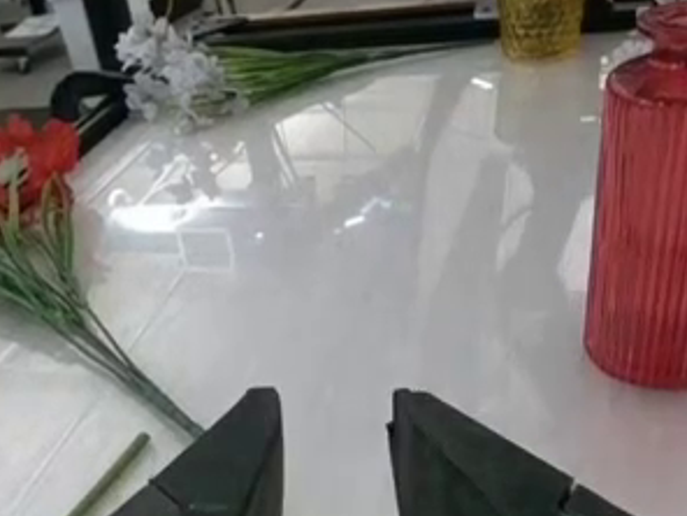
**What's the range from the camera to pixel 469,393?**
30.6 centimeters.

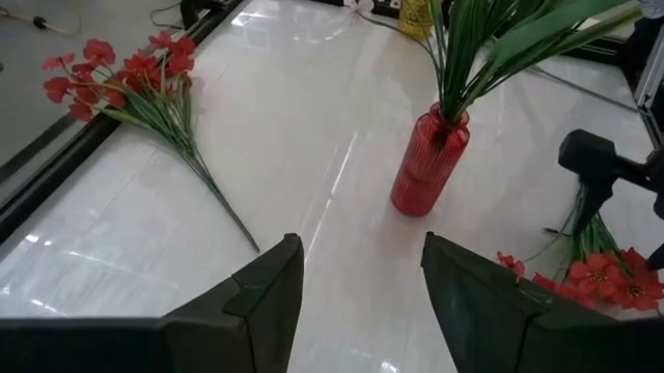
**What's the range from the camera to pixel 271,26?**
60.5 centimeters.

